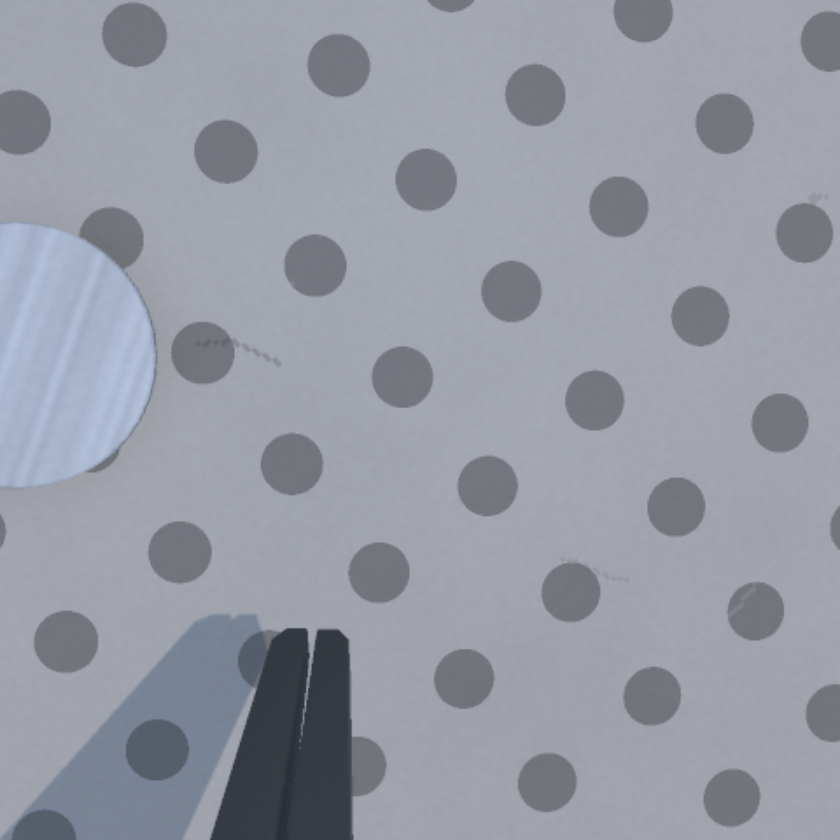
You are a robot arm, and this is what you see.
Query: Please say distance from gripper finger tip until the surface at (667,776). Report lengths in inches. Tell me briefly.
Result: approx 1.8 inches
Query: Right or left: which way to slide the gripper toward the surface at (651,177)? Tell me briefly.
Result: Right for the surface at (651,177).
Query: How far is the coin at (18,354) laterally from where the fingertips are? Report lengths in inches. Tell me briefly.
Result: 1.1 inches left, approximately.
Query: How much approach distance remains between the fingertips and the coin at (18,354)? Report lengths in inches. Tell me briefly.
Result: Approximately 0.9 inches.
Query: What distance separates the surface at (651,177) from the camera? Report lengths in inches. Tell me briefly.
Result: It's about 4.6 inches away.
